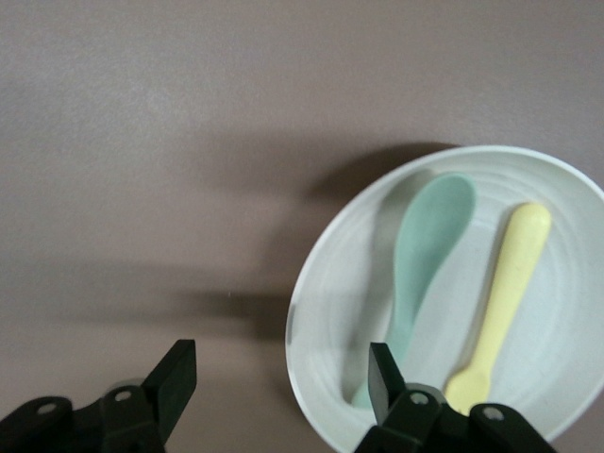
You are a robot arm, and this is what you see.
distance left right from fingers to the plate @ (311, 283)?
right by 1.4 centimeters
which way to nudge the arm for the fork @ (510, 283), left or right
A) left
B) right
B
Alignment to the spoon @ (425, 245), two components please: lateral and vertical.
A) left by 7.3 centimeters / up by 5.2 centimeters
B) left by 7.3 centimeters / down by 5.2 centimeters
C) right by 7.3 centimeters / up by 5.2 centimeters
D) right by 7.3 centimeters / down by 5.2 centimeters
C
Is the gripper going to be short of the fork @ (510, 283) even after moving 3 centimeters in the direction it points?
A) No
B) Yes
B
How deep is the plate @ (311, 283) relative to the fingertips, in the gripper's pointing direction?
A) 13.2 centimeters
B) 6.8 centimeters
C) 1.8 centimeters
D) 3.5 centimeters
D
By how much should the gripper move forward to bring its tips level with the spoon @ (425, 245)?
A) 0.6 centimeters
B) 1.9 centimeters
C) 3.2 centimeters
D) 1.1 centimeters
C
